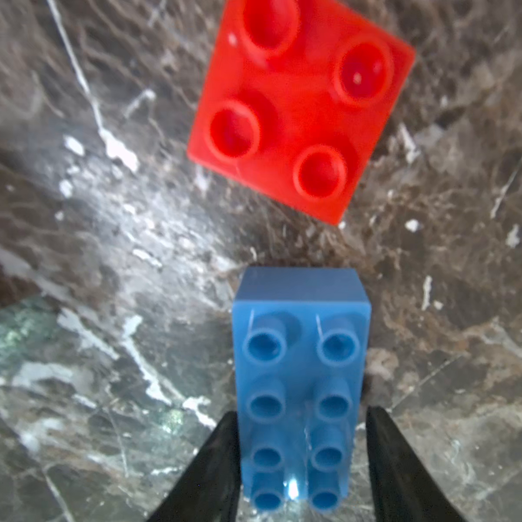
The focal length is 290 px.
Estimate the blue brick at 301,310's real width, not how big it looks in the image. 0.03 meters.
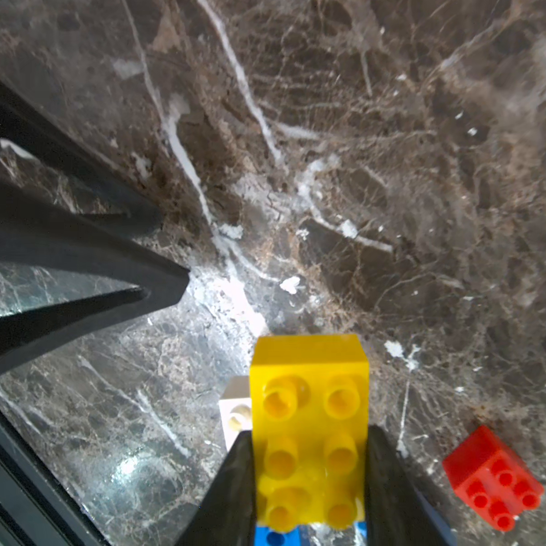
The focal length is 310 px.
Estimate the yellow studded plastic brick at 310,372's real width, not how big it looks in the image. 0.03 meters.
